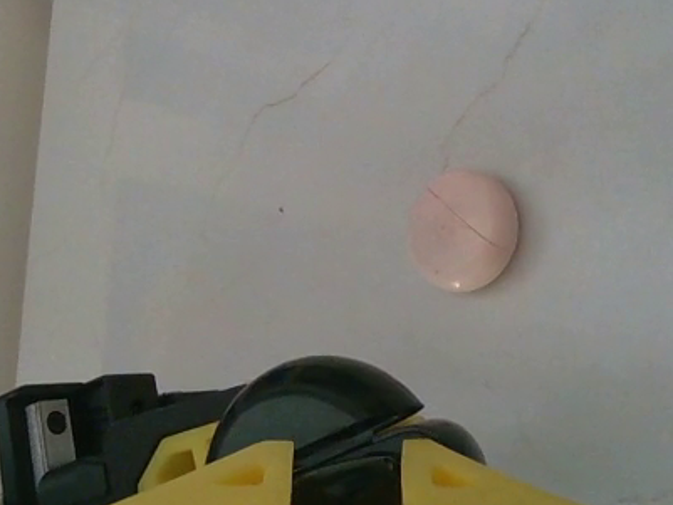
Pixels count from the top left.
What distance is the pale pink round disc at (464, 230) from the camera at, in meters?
Roughly 0.253 meters from the viewpoint.
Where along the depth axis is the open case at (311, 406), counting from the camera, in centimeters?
The depth is 11.4 centimeters.
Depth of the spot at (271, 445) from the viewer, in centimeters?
It's roughly 8.9 centimeters from the lens.
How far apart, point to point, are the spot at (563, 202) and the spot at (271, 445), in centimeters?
I get 18.9 centimeters.
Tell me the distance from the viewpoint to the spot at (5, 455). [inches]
It's about 6.5 inches away.
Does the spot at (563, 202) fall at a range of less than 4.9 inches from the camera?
Nope
